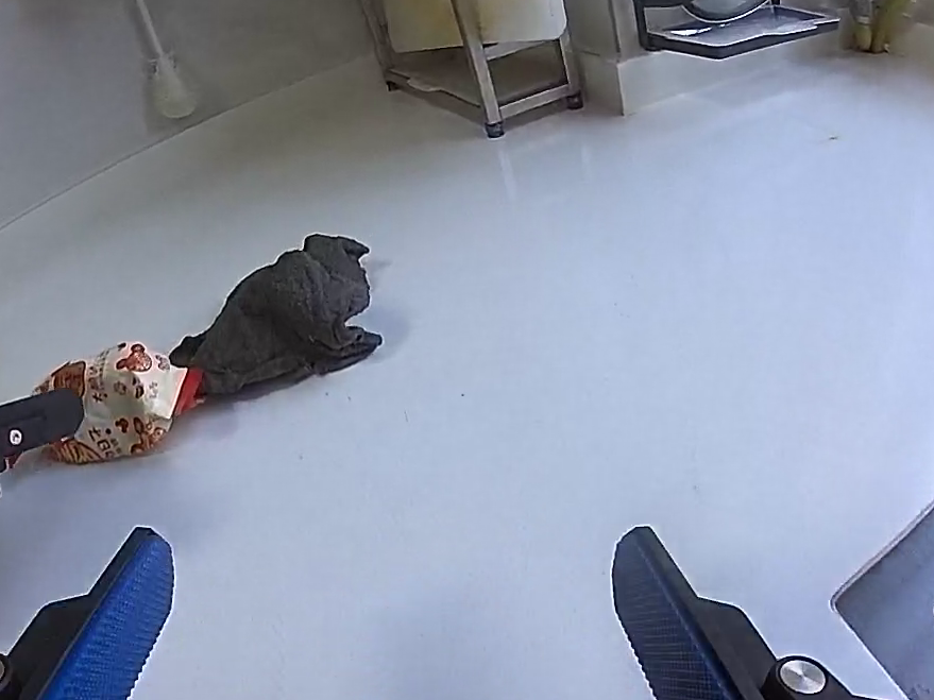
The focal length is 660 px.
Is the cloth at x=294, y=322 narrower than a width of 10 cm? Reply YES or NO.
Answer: YES
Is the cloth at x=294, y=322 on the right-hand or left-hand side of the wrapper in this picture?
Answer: right
